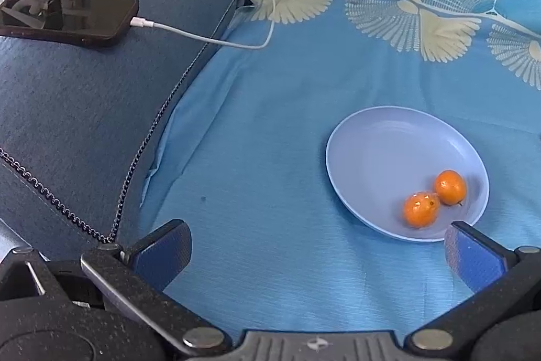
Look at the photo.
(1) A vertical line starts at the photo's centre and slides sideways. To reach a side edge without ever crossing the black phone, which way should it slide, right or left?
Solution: right
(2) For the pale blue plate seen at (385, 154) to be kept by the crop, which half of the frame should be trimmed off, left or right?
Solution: left
